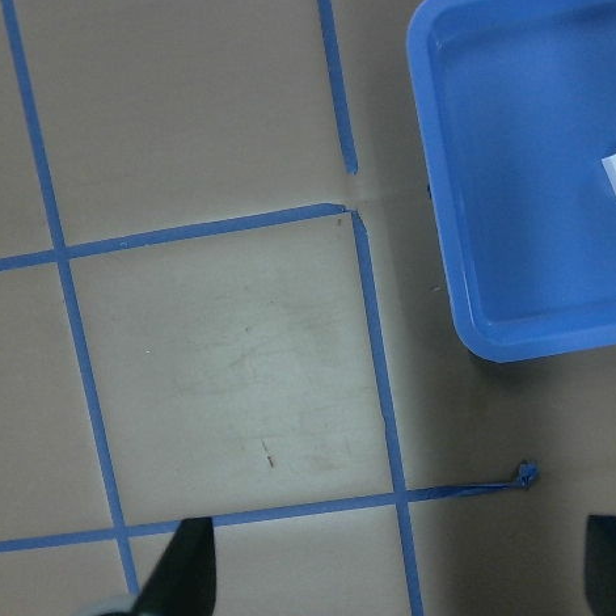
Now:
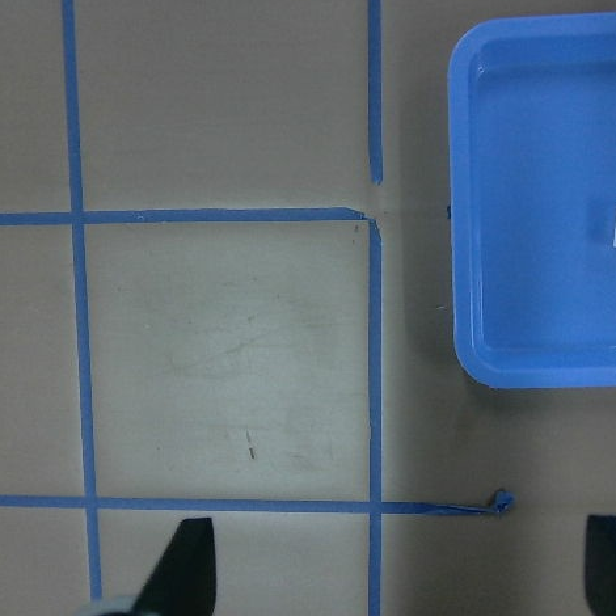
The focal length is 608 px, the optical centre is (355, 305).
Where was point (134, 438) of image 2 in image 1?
[152, 463]
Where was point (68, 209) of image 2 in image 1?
[50, 246]
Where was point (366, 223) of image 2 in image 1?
[348, 215]
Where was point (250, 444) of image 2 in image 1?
[268, 453]
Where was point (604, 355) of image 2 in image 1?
[609, 312]
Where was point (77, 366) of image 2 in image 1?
[85, 401]
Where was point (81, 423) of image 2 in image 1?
[99, 456]
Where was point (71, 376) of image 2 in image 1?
[81, 412]
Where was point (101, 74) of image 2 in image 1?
[60, 106]
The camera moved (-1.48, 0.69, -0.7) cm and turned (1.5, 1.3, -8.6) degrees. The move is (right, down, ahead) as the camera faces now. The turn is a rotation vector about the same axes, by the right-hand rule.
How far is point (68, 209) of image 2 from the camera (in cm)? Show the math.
In image 1: (50, 246)
Lens distortion: small
Without the rotation = (50, 246) rotated by (-1.5, -1.3, 8.6) degrees = (45, 215)
Parallax in x = 45 - 68 = -23 px
Pixels from centre = 45 - 355 = -310 px
Depth = (focal length × move right - pixels from centre × move ahead) / parallax = (608 × (-1.48) - (-310) × (-0.7)) / (-23) = (-899.84 - 217) / (-23) = -1116.84 / (-23) = 48.6 cm
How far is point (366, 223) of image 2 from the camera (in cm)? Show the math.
In image 1: (348, 215)
Lens distortion: small
Without the rotation = (348, 215) rotated by (-1.5, -1.3, 8.6) degrees = (347, 230)
Parallax in x = 347 - 366 = -19 px
Pixels from centre = 347 - 355 = -8 px
Depth = (focal length × move right - pixels from centre × move ahead) / parallax = (608 × (-1.48) - (-8) × (-0.7)) / (-19) = (-899.84 - 5.6) / (-19) = -905.44 / (-19) = 47.7 cm
